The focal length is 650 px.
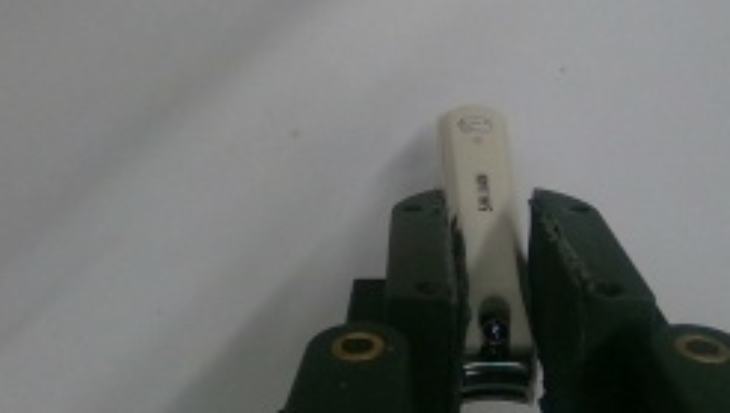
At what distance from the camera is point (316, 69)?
17.2 centimetres

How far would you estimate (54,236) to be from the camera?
0.500 ft

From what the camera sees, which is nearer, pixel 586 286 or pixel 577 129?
pixel 586 286

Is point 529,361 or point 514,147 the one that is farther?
point 514,147

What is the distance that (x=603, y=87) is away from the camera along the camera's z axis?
17.1 cm

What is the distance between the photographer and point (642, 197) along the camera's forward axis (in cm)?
15.7

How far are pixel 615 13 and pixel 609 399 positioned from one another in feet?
0.461

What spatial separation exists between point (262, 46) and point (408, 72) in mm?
39

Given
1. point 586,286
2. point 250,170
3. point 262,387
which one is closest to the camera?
point 586,286

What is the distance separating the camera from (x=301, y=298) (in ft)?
0.480

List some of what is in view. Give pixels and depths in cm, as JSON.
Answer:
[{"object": "cream-handled nail clipper", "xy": [479, 197], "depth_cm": 11.2}]

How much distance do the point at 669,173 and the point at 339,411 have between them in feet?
0.427

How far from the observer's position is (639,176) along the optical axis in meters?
0.159

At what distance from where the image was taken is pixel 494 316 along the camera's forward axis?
0.092m

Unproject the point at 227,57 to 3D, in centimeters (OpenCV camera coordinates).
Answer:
(-3.5, -3.9, 17.3)

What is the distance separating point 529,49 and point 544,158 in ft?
0.114

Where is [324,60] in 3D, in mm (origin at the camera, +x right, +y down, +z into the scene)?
(-10, -39, 173)

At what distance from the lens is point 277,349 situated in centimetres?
14.2
